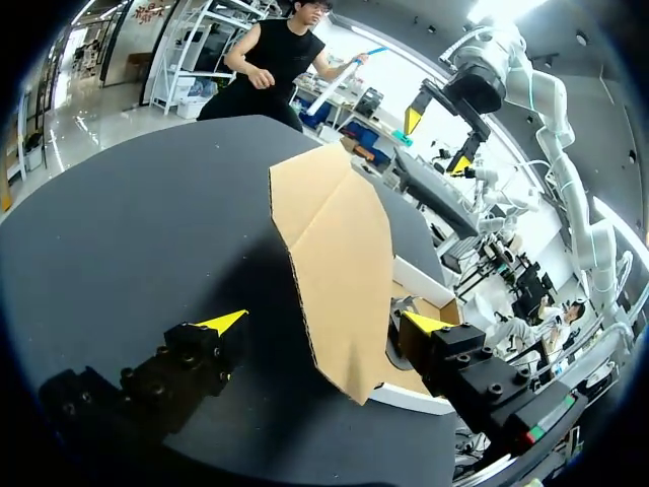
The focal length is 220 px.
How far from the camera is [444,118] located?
3.610 metres

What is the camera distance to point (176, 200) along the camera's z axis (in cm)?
21.7

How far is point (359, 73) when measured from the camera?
11.742 ft

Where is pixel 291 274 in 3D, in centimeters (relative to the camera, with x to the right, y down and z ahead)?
(-3.9, 4.0, 23.5)

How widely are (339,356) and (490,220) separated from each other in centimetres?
205.7

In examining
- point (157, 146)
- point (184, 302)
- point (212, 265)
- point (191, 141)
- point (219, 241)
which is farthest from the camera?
point (191, 141)

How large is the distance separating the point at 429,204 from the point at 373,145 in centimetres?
346.0

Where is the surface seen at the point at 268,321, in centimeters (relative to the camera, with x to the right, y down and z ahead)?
(-5.3, 7.6, 18.2)

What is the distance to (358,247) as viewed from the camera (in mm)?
179

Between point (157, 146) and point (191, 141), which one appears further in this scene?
point (191, 141)

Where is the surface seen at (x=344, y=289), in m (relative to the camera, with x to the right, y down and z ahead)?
(0.011, 0.033, 0.134)

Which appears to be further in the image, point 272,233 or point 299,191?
point 272,233

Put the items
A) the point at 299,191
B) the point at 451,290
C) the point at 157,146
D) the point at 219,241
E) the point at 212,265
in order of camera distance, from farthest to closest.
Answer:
the point at 451,290 → the point at 157,146 → the point at 219,241 → the point at 212,265 → the point at 299,191

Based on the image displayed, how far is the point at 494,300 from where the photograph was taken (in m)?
2.850

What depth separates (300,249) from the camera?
107mm

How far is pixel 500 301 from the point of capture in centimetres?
302.8

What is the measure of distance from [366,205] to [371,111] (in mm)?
4312

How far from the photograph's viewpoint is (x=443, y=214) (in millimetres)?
1242

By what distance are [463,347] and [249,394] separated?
151 mm

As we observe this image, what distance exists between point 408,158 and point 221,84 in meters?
2.929

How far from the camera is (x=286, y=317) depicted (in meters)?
0.194

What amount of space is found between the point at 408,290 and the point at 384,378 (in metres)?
0.165

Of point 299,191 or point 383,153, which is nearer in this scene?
point 299,191
